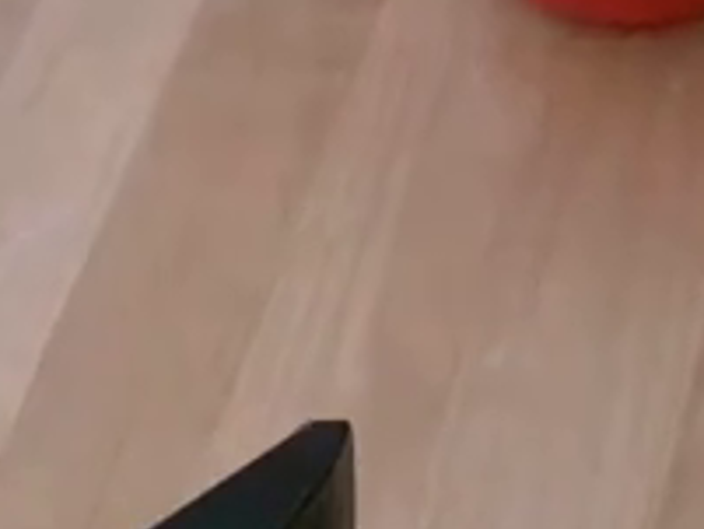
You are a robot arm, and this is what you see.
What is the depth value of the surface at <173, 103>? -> 282 millimetres
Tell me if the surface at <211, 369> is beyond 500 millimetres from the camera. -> no
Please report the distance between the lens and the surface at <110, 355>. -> 257 millimetres
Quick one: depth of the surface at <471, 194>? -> 248 millimetres
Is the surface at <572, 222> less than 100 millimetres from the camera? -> no
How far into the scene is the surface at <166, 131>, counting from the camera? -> 279 millimetres
